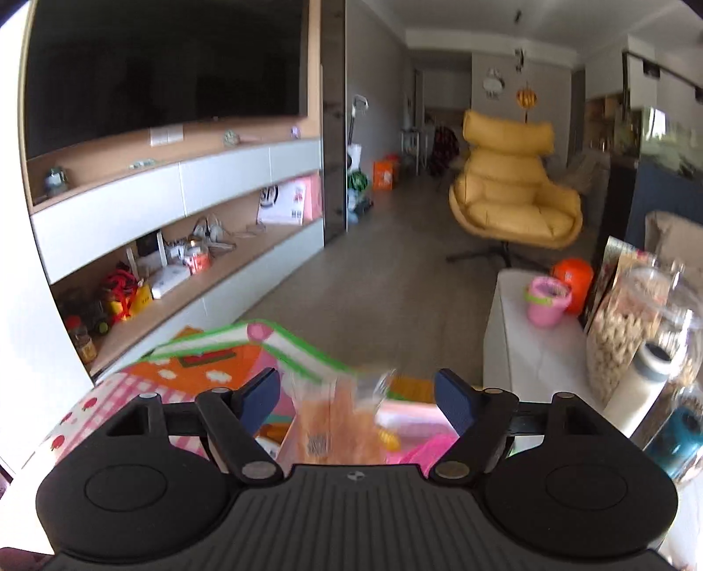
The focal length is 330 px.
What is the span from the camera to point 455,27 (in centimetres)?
337.5

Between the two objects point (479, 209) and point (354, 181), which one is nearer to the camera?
point (479, 209)

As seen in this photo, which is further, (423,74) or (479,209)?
(423,74)

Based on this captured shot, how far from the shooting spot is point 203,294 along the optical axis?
118.7 cm

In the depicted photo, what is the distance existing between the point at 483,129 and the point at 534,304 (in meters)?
1.60

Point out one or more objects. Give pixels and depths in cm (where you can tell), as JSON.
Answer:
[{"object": "pink box", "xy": [408, 414], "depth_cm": 29.1}, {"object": "orange bread packet", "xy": [338, 421]}, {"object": "pink plastic toy", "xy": [424, 452], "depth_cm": 25.9}]

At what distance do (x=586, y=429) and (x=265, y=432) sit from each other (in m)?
0.33

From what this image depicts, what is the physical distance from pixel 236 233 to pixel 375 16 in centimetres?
318.5

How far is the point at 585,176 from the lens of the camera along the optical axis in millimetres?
2824

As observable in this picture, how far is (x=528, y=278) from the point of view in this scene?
929 mm

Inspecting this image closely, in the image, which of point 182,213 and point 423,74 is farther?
point 423,74

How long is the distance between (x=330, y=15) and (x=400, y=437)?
237.5 cm

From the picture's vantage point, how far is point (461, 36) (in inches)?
137.68

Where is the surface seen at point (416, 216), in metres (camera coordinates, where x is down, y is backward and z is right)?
(-0.727, -2.859, 0.545)

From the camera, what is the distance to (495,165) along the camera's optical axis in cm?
180.8

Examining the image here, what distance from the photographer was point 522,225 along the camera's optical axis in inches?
56.38

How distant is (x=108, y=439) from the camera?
0.05 metres

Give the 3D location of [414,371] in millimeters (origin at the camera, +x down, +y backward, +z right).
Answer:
(276, -1184, 218)
